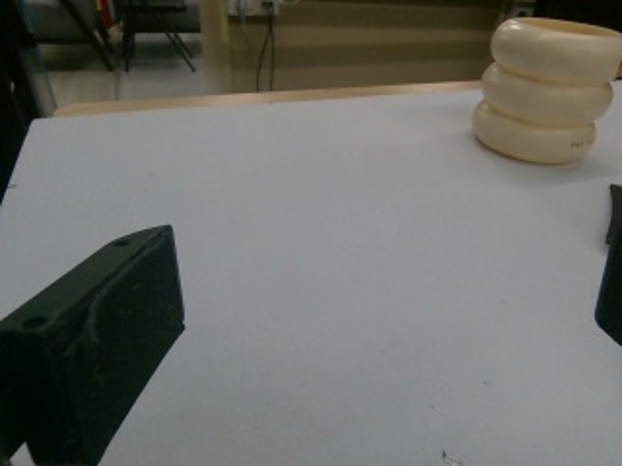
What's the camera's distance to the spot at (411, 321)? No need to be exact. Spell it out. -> one hundred eighty-eight millimetres
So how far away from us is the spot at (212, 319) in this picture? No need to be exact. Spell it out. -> one hundred eighty-four millimetres
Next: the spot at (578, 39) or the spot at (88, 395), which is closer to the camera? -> the spot at (88, 395)
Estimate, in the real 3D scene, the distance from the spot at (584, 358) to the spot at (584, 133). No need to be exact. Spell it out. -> two hundred twenty-four millimetres
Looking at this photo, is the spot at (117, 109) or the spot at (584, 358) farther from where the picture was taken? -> the spot at (117, 109)
